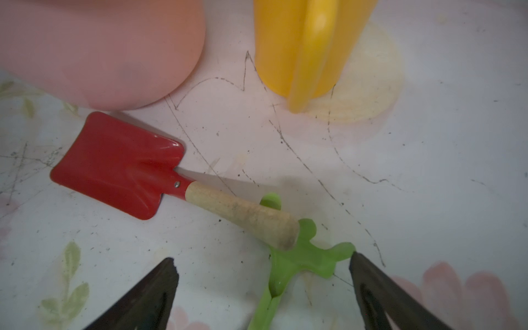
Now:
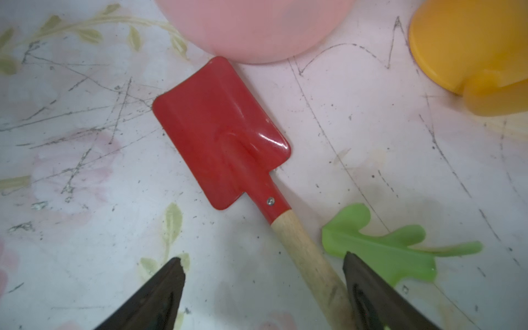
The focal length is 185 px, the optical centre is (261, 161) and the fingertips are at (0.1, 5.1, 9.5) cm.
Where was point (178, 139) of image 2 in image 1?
[77, 184]
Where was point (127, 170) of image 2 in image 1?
[25, 224]
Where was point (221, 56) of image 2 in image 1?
[97, 111]
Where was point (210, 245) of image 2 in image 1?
[107, 269]
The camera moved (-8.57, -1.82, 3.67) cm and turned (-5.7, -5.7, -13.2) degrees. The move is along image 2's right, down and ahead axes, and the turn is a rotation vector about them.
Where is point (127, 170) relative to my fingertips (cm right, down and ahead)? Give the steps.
In image 1: (25, 224)
Lens distortion: small
Corrected for the turn = (25, 224) rotated by (5.7, 5.7, 13.2) degrees = (66, 152)
Disparity in x = 66 - 127 = -61 px
Pixels from centre = 66 - 261 = -195 px
Depth = (focal length * move right - pixels from centre * move ahead) / disparity = (185 * (-8.57) - (-195) * 3.67) / (-61) = (-1585.45 - (-715.65)) / (-61) = -869.8 / (-61) = 14.3 cm
Right of the camera = (x - centre x) * depth / focal length = (127 - 261) * 14.3 / 185 = -10.4 cm
Down from the camera = (y - centre y) * depth / focal length = (170 - 161) * 14.3 / 185 = 0.7 cm
From the fingertips = (right, down, depth) - fingertips = (-10.4, 0.7, 14.3) - (0.1, 5.1, 9.5) = (-10.5, -4.4, 4.8) cm
Is that point where the fingertips would close? no
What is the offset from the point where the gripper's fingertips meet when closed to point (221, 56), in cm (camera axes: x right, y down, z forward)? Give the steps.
In image 1: (97, 111)
Lens distortion: small
Corrected for the turn = (97, 111) rotated by (5.7, 5.7, 13.2) degrees = (138, 62)
Disparity in x = 138 - 221 = -83 px
Pixels from centre = 138 - 261 = -123 px
Depth = (focal length * move right - pixels from centre * move ahead) / disparity = (185 * (-8.57) - (-123) * 3.67) / (-83) = (-1585.45 - (-451.41)) / (-83) = -1134.04 / (-83) = 13.7 cm
Right of the camera ≈ -3.0 cm
Down from the camera ≈ -7.2 cm
From the fingertips = (right, down, depth) - fingertips = (-3.0, -7.2, 13.7) - (0.1, 5.1, 9.5) = (-3.1, -12.3, 4.2) cm
Is that point where the fingertips would close? no
